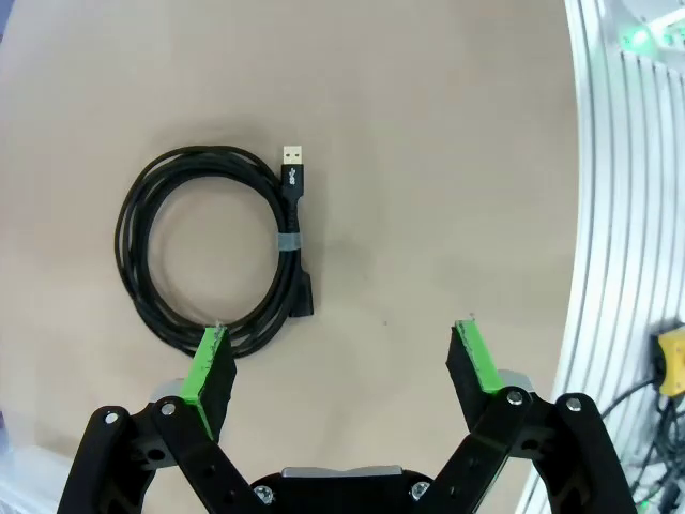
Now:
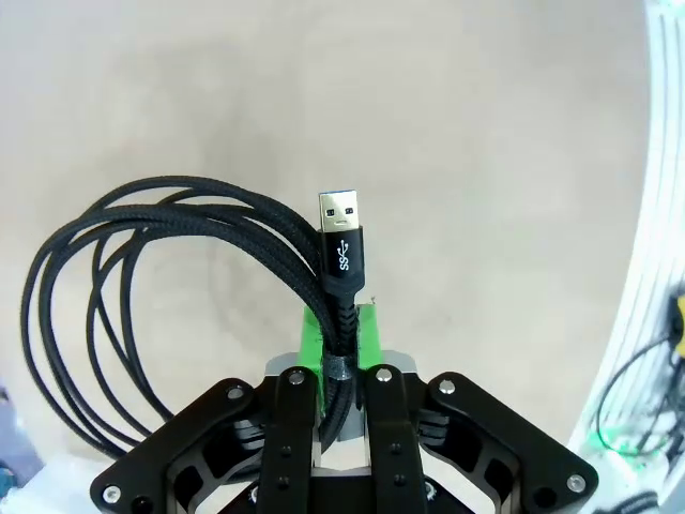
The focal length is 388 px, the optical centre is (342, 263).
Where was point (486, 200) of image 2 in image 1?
[412, 209]
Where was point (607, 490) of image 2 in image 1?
out of view
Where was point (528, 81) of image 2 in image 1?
[449, 104]
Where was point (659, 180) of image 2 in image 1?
[627, 215]
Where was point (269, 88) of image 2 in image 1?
[231, 115]
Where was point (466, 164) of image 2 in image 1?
[391, 177]
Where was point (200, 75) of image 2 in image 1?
[180, 104]
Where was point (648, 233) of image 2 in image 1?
[619, 270]
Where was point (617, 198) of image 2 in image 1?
[549, 208]
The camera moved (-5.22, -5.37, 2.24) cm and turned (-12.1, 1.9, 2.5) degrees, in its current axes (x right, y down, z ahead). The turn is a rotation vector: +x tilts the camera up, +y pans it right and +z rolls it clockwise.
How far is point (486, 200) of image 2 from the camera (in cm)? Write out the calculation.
Same point in image 1: (412, 209)
Lens distortion: too large to triangulate
Depth ≈ 22.4 cm
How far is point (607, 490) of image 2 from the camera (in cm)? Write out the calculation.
Same point in image 1: out of view, so can't triangulate
Depth ≈ 41.4 cm
